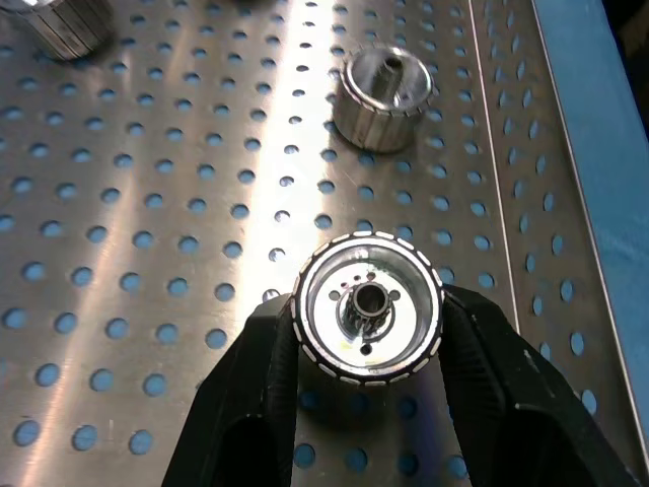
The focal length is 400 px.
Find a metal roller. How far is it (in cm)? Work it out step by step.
Location: (383, 93)
Endpoints: (370, 149), (395, 46)
Span in the image = √((395 − 370)² + (149 − 46)²) = 106 px
Real span ≈ 3.8 cm
Distance from the camera = focal length × real span / span in the image = 400 × 3.8 / 106 = 14.3 cm
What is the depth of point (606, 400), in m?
0.125
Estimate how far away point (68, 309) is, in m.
0.117
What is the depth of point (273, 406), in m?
0.068
